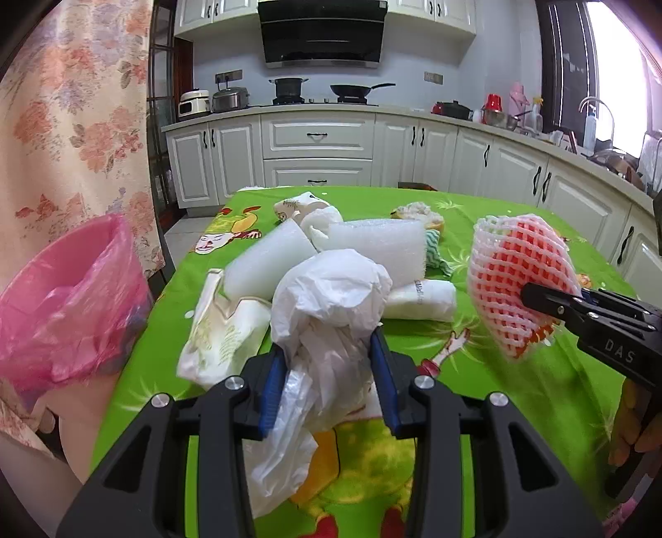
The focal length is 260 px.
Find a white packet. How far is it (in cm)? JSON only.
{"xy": [422, 300], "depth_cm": 19.2}
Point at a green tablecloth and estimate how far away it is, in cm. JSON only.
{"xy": [455, 224], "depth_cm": 36.6}
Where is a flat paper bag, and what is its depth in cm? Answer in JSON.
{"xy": [222, 335], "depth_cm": 16.1}
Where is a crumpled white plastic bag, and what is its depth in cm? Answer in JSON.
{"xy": [331, 302], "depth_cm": 10.1}
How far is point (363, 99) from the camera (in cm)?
151.4
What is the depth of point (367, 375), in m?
0.112
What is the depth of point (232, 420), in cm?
6.0
